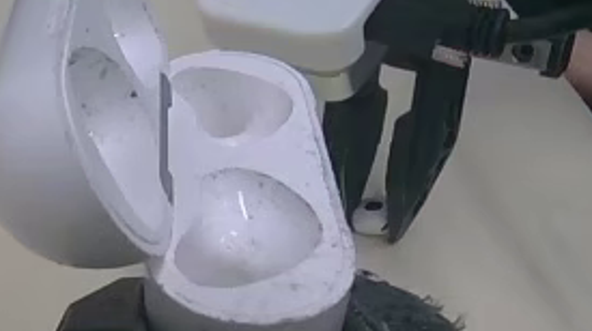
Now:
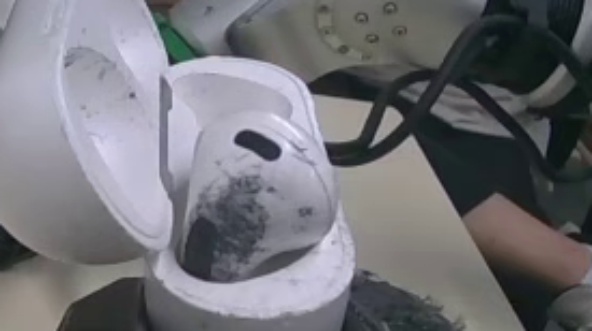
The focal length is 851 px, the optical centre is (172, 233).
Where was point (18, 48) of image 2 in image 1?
on the gripper
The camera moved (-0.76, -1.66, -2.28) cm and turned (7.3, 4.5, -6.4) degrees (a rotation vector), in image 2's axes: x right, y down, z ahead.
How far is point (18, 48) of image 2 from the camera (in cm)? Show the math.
Same point in image 1: it moves with the camera, so can't triangulate
Depth by eye ≈ 8.0 cm
